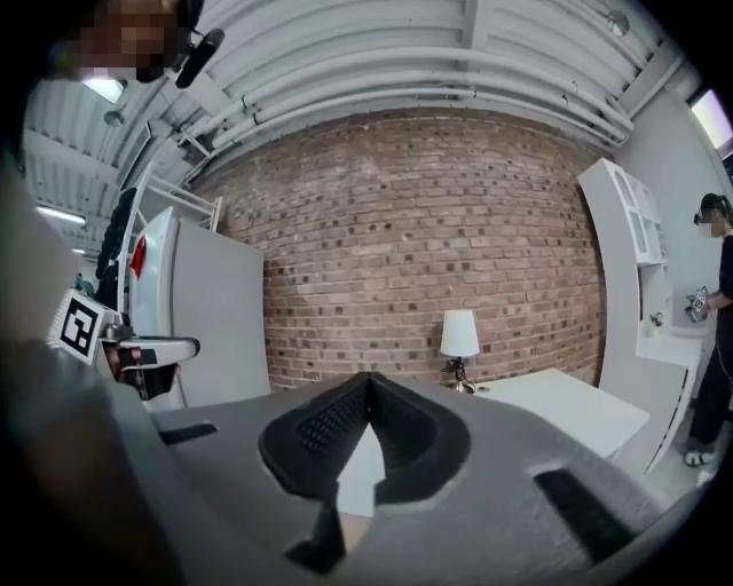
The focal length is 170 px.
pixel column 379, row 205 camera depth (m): 0.867
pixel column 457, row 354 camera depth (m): 0.591
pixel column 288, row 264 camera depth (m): 0.935
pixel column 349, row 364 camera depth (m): 0.834
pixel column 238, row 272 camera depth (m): 0.709
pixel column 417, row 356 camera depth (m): 0.781
